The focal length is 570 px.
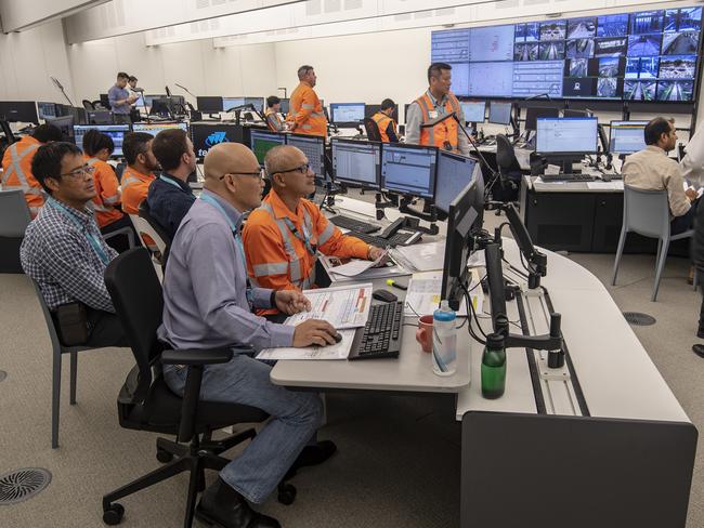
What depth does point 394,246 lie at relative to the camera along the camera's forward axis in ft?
8.90

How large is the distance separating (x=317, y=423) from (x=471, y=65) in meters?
8.79

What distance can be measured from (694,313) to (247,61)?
12.4 metres

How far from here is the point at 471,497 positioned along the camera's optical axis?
4.79 feet

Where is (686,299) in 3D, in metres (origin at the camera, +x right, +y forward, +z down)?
(2.26, 3.88, 0.24)

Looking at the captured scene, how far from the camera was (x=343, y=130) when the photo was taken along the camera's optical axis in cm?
995

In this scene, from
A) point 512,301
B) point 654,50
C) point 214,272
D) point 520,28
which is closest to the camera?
point 214,272

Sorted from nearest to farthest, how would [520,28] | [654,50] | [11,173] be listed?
[11,173] < [654,50] < [520,28]

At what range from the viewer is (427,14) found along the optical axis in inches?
355

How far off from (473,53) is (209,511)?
29.5 feet

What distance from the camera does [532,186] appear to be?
4.71 meters

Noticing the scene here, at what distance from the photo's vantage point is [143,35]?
12.5 m

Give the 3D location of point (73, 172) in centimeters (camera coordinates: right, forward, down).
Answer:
(-113, 232, -37)

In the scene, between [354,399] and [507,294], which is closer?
[507,294]

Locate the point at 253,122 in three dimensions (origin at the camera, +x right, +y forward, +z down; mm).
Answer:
(-1403, 8203, -2023)

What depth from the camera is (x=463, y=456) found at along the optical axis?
56.2 inches

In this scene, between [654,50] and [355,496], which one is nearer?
[355,496]

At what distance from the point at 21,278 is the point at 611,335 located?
4624 mm

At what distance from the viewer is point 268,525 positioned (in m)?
1.86

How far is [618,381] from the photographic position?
155cm

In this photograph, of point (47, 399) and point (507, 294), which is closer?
point (507, 294)

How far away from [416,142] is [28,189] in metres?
3.07

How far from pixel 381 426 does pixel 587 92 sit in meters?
6.94
